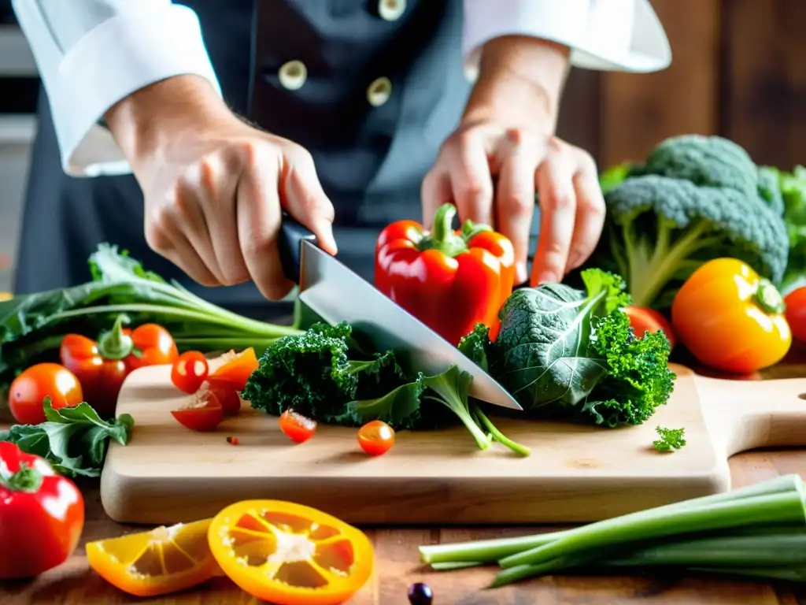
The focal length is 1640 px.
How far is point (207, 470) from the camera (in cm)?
91.3
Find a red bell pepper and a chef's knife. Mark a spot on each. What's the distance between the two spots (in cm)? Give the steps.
Red bell pepper: pixel (445, 272), depth ≈ 109.4 cm
Chef's knife: pixel (373, 312), depth ≈ 100.7 cm
Offset in the image plane ≈ 5.4 cm
Depth offset = 109.4 - 100.7 = 8.7 cm
Total distance = √(offset in the image plane² + depth offset²) = √(5.4² + 8.7²) = 10.2 cm
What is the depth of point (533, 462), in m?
0.923
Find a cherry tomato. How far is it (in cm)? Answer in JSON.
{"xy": [42, 389], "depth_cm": 101.4}
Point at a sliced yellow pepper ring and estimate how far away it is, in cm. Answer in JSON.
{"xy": [156, 559], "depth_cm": 83.6}
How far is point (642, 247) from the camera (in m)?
1.233
